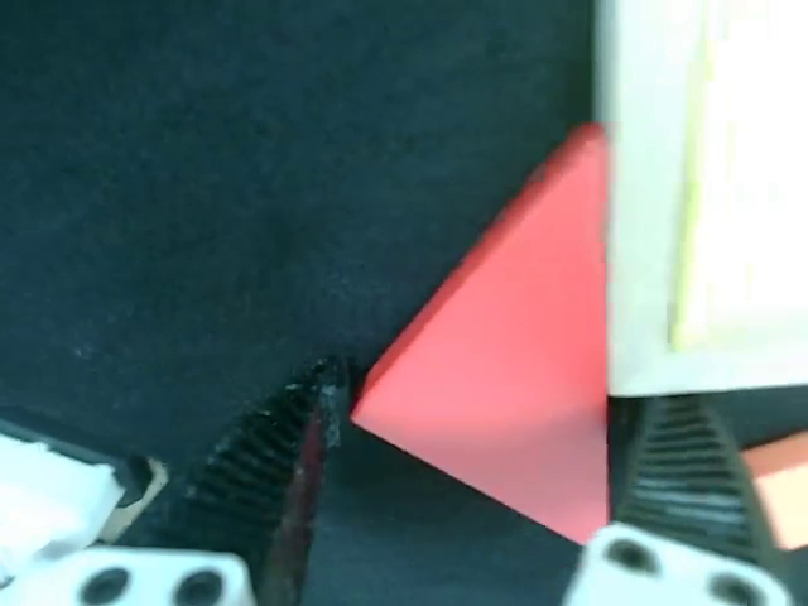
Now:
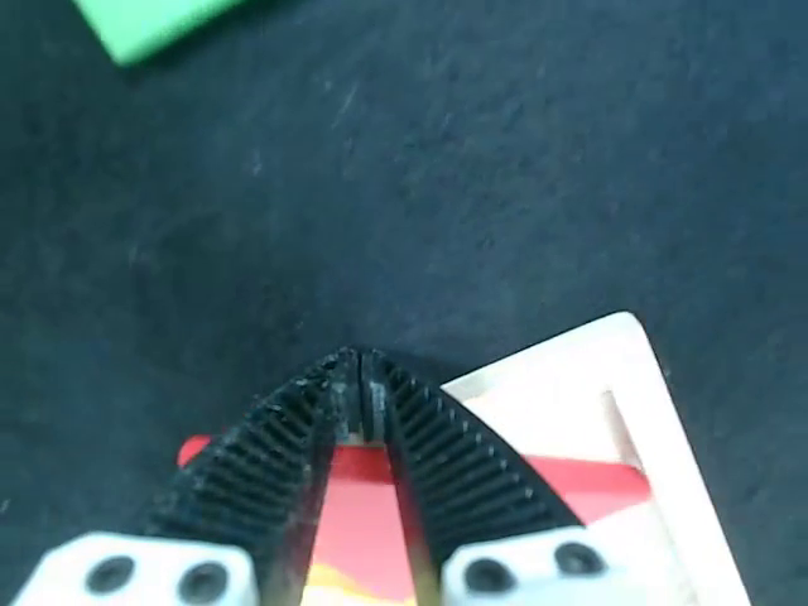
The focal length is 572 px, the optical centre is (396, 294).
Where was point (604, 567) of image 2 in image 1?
on the gripper
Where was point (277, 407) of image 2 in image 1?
on the gripper
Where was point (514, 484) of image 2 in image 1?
on the gripper
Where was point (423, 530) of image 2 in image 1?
on the gripper
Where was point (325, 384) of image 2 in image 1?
on the gripper
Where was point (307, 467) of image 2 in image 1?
on the gripper
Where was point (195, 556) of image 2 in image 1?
on the gripper
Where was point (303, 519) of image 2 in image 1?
on the gripper
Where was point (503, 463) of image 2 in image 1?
on the gripper
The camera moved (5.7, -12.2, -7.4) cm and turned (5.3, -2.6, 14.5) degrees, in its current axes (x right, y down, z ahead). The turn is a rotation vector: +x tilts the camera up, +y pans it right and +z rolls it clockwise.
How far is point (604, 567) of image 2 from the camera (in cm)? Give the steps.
In image 1: it moves with the camera, so can't triangulate
Depth by eye: about 7.4 cm
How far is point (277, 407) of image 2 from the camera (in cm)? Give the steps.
In image 1: it moves with the camera, so can't triangulate
Depth by eye: about 10.9 cm
